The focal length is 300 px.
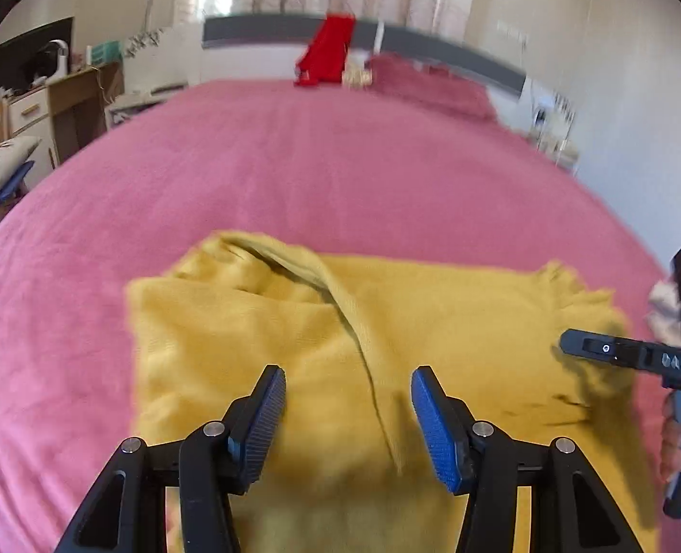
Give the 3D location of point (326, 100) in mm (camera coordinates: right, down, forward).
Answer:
(-46, -546, 793)

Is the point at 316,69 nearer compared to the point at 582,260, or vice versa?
the point at 582,260

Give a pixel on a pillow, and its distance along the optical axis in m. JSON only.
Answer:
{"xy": [434, 84], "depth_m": 1.118}

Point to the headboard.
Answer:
[440, 45]

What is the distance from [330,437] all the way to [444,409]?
0.198 feet

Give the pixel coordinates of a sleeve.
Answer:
[347,314]

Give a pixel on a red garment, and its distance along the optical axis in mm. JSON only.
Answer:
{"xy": [327, 51], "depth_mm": 1085}

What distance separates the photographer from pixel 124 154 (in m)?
0.423

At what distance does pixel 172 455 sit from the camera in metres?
0.064

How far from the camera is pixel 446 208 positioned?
0.354 m

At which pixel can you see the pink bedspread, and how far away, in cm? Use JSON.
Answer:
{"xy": [347, 162], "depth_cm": 41.9}

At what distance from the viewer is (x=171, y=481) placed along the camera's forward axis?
5.8 centimetres

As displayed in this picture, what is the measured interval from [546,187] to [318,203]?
21.83 inches

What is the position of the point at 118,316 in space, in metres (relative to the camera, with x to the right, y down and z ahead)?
(-0.175, 0.027, 0.181)

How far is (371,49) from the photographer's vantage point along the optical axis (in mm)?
1130

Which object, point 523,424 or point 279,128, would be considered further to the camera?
point 279,128

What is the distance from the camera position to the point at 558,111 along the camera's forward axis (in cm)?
126.0

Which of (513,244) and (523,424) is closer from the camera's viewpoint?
(523,424)

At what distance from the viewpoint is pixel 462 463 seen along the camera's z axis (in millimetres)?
61

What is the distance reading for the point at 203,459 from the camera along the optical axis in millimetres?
59

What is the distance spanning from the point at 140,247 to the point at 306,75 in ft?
4.137

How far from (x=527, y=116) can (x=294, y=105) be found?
147.2 centimetres
